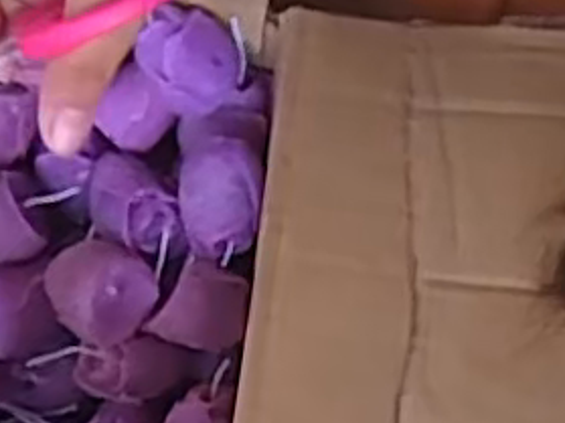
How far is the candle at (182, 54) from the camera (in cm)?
47.1
